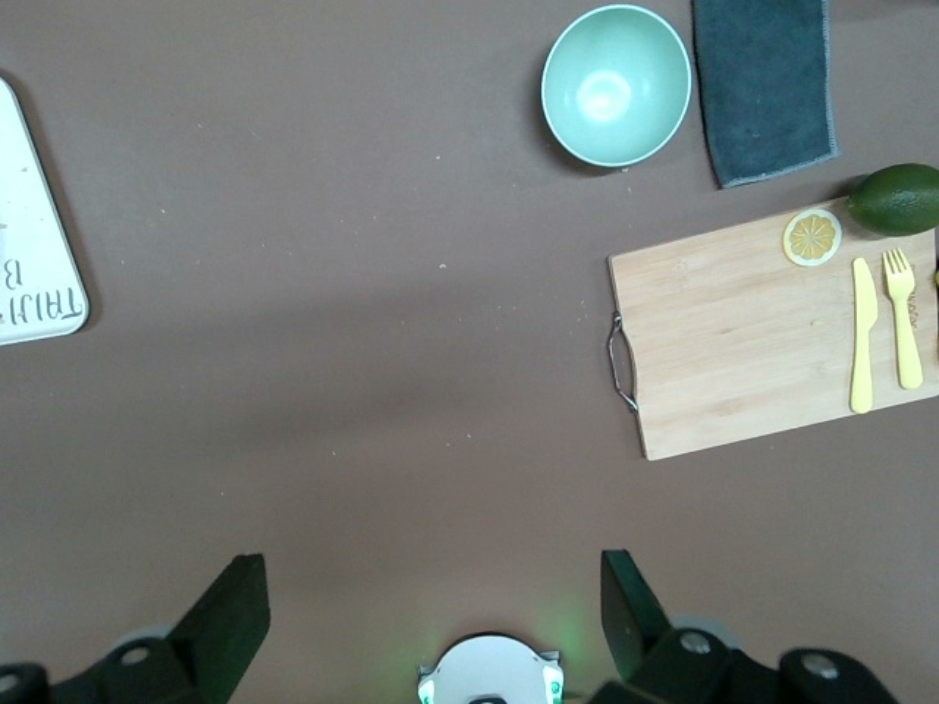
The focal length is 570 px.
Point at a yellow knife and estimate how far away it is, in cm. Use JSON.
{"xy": [866, 297], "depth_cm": 59.5}
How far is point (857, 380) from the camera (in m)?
0.618
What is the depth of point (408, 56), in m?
0.539
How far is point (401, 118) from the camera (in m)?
0.554
